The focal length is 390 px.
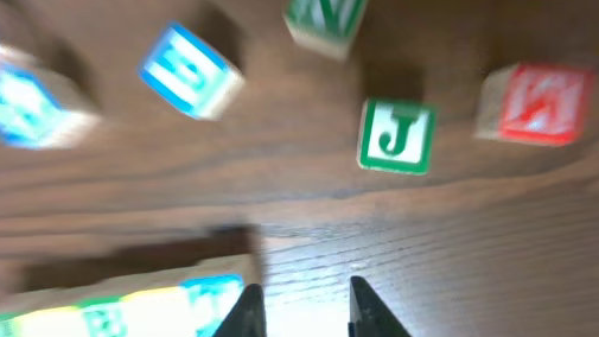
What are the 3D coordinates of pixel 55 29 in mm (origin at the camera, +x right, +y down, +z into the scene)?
(-131, -75, 204)

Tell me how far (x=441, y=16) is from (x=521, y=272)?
134mm

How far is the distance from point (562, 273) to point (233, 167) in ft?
0.579

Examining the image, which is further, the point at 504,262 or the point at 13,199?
the point at 13,199

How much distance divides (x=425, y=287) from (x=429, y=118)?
0.304 ft

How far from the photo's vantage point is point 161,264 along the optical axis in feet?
0.702

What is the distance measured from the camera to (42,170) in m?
0.215

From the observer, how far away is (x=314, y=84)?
19.5 centimetres

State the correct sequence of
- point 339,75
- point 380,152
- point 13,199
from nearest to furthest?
point 380,152 → point 339,75 → point 13,199

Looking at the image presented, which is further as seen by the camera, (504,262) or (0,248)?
(0,248)

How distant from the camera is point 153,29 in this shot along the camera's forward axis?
199mm

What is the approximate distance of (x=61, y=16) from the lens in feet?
0.667

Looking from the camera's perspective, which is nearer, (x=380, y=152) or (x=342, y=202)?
(x=380, y=152)

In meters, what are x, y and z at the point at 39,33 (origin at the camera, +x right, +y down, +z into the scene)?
(-0.140, -0.073, 0.206)

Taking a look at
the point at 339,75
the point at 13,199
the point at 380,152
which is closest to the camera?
the point at 380,152

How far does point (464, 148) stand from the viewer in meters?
0.191

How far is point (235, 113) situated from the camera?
0.657 feet

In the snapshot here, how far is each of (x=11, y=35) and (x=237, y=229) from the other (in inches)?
6.29

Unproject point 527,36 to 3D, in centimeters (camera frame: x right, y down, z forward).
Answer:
(10.8, -6.2, 18.2)

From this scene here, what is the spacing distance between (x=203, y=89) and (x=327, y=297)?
0.125 m

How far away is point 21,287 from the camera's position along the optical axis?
225mm

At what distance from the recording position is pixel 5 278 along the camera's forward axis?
0.225m

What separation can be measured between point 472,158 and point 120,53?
0.621 feet
